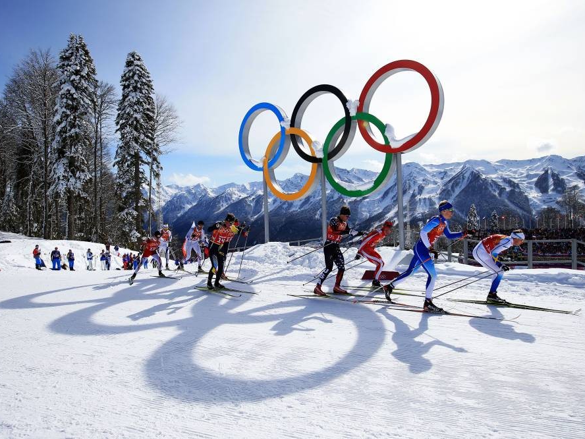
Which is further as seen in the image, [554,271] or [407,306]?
[554,271]

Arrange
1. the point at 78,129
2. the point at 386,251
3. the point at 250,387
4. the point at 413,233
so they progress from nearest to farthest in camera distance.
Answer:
the point at 250,387
the point at 386,251
the point at 78,129
the point at 413,233

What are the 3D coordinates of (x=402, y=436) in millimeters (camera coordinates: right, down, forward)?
(816, 1596, 2492)

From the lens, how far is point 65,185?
23186 mm

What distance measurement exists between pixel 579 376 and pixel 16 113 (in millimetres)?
32831

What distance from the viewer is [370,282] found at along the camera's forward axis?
9.99 meters

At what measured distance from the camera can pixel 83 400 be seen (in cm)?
313

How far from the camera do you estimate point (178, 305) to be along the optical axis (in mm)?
7302

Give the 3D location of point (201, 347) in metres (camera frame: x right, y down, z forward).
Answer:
(-1.19, 1.69, 4.51)

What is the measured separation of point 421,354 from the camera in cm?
417

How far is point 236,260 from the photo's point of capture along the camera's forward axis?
15321mm

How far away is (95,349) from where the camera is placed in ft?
14.8

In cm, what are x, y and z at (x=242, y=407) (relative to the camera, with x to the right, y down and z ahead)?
(-43, 163, 296)

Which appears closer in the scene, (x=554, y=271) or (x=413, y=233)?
(x=554, y=271)

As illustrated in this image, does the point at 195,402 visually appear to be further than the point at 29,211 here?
No

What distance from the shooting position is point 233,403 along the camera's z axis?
3040 millimetres

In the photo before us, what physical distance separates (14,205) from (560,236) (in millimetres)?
61844

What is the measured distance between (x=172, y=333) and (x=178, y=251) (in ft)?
194

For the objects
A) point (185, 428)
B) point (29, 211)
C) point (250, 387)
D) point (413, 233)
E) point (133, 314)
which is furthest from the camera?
point (413, 233)

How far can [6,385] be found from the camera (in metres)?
3.47

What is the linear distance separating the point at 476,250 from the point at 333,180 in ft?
28.8

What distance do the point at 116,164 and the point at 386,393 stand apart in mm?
27383

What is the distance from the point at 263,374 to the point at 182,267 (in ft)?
34.4
